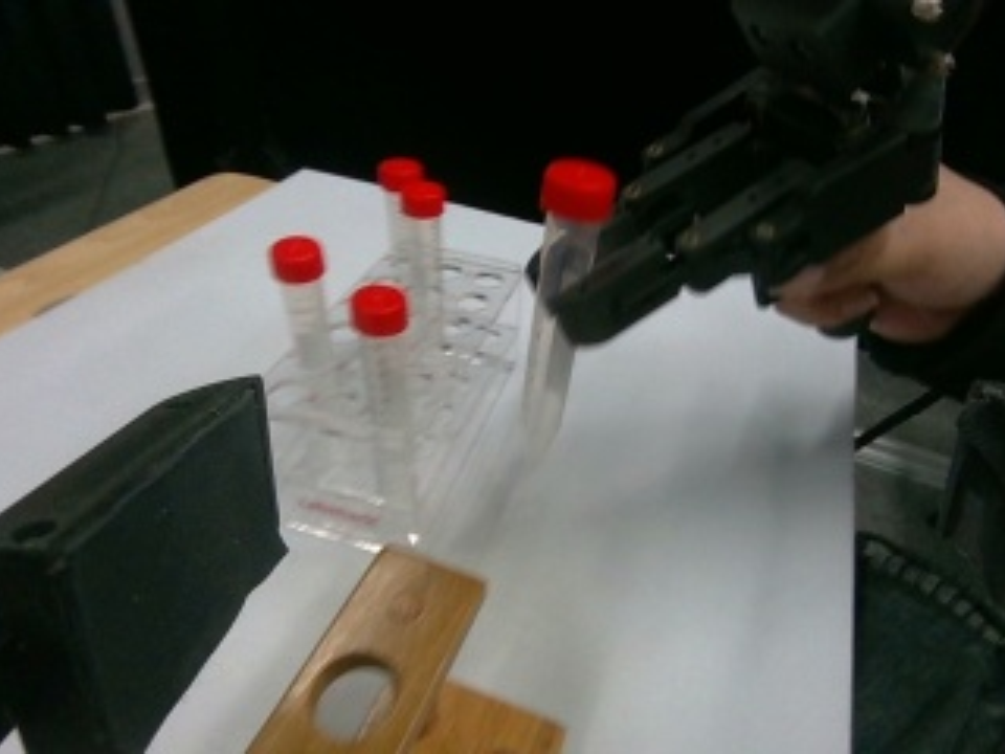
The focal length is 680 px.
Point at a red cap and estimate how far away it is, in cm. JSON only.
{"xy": [579, 196], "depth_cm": 19.6}
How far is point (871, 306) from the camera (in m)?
0.263
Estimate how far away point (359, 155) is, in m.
1.337
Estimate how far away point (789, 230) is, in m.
0.199
